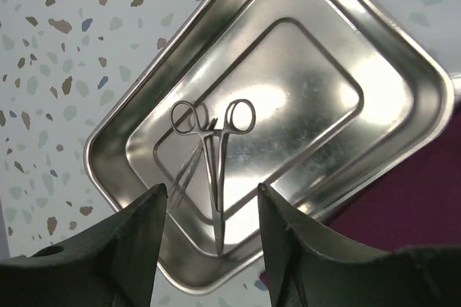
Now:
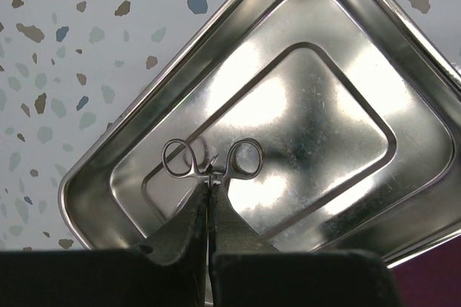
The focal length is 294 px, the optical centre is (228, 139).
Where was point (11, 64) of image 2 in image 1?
[43, 53]
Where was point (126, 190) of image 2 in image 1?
[139, 156]
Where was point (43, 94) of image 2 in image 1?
[70, 77]
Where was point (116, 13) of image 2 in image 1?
[132, 5]
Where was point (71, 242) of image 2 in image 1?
[91, 208]
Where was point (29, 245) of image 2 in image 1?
[53, 215]
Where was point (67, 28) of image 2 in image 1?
[91, 19]
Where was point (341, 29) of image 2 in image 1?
[314, 5]
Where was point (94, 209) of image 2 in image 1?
[112, 170]
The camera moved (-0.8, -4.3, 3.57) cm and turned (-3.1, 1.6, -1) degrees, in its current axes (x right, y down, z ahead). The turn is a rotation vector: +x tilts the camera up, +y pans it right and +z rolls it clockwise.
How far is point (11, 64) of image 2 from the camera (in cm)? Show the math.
Same point in image 1: (43, 53)
Lens distortion: small
Without the rotation = (43, 53) rotated by (3.1, -1.6, 1) degrees = (30, 30)
Disparity in y = 30 − 64 = -34 px
Pixels from centre = 30 − 139 = -109 px
Depth = (focal length × move down − pixels from centre × move ahead) ÷ disparity = (294 × (-4.3) − (-109) × 3.57) ÷ (-34) = (-1264.2 − (-389.13)) ÷ (-34) = -875.07 ÷ (-34) = 25.7 cm
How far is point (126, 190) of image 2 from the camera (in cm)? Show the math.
Same point in image 1: (139, 156)
Lens distortion: small
Without the rotation = (139, 156) rotated by (3.1, -1.6, 1) degrees = (130, 139)
Disparity in y = 139 − 190 = -51 px
Pixels from centre = 139 − 139 = 0 px
Depth = (focal length × move down − pixels from centre × move ahead) ÷ disparity = (294 × (-4.3) − 0 × 3.57) ÷ (-51) = (-1264.2 − 0) ÷ (-51) = -1264.2 ÷ (-51) = 24.8 cm
